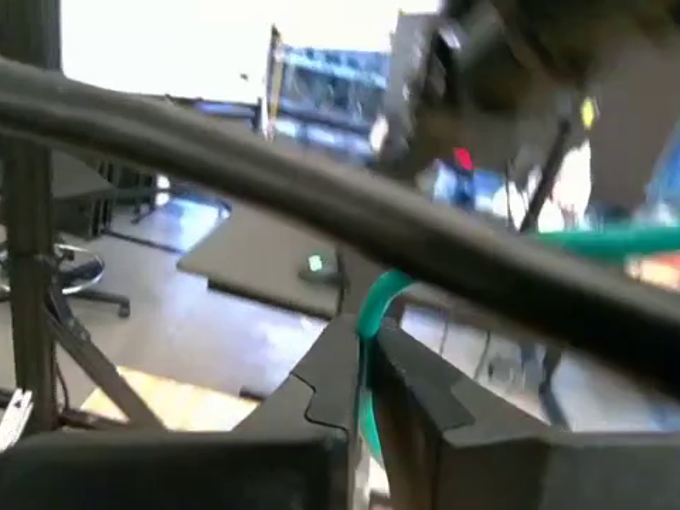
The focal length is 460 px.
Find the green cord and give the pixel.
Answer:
[386, 289]

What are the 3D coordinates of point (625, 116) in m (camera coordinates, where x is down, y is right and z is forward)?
(-0.874, 1.801, 2.950)

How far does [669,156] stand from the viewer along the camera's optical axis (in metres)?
3.128

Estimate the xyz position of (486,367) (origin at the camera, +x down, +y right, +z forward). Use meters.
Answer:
(0.614, 0.795, 2.521)

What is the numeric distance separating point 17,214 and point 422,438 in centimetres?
51.5

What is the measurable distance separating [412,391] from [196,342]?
2162 millimetres

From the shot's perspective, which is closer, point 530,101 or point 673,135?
point 530,101

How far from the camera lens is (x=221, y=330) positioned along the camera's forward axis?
221.8cm

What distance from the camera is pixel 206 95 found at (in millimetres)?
2848

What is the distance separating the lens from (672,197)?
3.255 metres

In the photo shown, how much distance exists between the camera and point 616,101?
9.581 feet

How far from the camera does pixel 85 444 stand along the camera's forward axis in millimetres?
34

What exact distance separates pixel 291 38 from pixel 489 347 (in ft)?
7.839

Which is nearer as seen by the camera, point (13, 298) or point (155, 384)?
point (13, 298)

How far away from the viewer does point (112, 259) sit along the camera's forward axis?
254.0 cm

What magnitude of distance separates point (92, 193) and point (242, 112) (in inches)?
57.91

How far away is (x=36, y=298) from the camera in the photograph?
48.3cm

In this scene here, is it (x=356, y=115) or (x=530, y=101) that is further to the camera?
(x=356, y=115)
